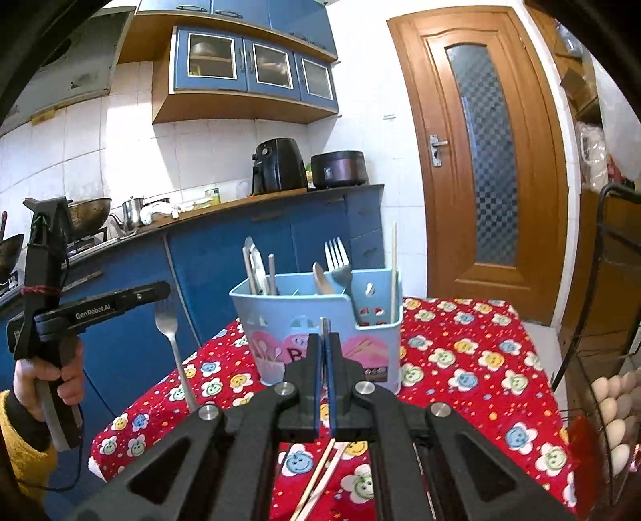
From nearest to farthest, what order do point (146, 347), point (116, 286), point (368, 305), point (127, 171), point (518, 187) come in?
point (368, 305), point (116, 286), point (146, 347), point (127, 171), point (518, 187)

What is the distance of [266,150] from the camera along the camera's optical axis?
1029 mm

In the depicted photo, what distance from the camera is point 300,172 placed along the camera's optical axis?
1.141 m

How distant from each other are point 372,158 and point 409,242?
0.582 m

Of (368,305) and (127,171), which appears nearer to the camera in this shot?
(368,305)

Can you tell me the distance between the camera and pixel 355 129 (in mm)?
1374

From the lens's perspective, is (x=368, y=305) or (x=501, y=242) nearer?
(x=368, y=305)

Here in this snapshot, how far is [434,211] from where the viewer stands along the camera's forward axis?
4.137ft

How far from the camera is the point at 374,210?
1425 millimetres

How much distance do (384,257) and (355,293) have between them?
136.9cm

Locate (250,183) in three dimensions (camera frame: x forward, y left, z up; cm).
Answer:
(131.3, 41.3, 55.5)

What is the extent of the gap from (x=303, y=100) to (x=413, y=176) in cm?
77.4

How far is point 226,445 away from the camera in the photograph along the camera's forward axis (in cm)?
6.1

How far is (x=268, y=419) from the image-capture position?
0.206ft

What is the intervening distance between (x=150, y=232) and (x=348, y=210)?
93.9 centimetres

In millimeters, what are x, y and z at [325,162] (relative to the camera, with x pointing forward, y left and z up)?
(1254, -26, 641)

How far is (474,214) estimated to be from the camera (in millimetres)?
1121

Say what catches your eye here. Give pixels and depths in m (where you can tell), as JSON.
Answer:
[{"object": "light blue utensil caddy", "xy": [305, 316], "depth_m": 0.245}, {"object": "metal fork", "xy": [173, 344]}, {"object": "red flowered tablecloth", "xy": [460, 360], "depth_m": 0.290}]
